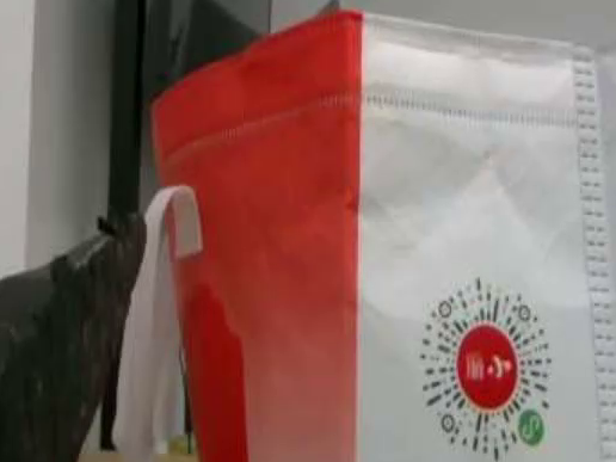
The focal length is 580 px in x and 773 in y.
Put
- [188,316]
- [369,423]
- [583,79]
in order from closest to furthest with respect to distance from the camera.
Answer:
1. [369,423]
2. [583,79]
3. [188,316]

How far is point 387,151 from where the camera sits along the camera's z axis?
211mm

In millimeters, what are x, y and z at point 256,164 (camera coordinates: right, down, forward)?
(-20, -20, 235)

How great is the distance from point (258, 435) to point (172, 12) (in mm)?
706

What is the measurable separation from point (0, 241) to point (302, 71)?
813mm

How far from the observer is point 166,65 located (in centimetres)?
83.8

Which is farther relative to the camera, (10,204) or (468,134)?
(10,204)

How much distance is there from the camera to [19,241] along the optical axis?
89.1 cm

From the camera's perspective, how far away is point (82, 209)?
41.53 inches

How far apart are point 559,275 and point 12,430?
18.4 centimetres

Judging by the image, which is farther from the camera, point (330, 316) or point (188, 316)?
point (188, 316)

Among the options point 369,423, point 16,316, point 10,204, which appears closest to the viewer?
point 16,316

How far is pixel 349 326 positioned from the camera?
20.2cm

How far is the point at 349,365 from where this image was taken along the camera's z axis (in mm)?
200

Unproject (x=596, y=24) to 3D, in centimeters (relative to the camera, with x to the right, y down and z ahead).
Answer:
(103.3, -55.5, 200.9)

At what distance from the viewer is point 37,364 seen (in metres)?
0.084

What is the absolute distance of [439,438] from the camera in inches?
7.59

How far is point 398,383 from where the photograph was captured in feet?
0.644

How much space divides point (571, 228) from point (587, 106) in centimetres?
3.9

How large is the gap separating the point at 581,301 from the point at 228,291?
136mm

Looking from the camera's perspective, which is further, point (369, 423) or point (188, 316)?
point (188, 316)

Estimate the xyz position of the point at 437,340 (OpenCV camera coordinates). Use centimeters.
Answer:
(4.5, 2.8, 19.9)
